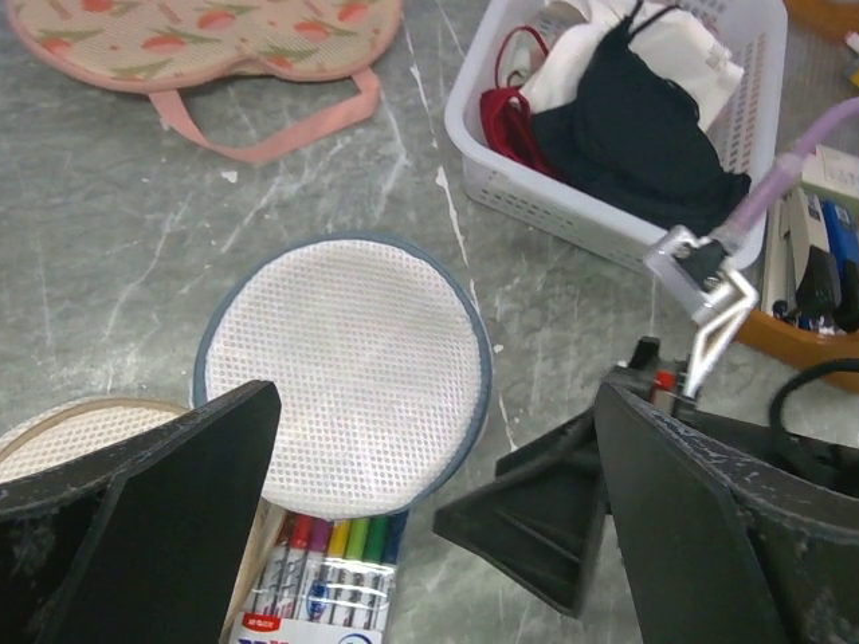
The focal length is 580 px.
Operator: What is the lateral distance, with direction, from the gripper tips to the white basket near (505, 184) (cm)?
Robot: right 3.9
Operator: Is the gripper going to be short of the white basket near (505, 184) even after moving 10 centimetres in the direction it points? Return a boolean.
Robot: True
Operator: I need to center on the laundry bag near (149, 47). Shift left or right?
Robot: left
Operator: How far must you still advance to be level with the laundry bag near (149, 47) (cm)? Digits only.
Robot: 35.4
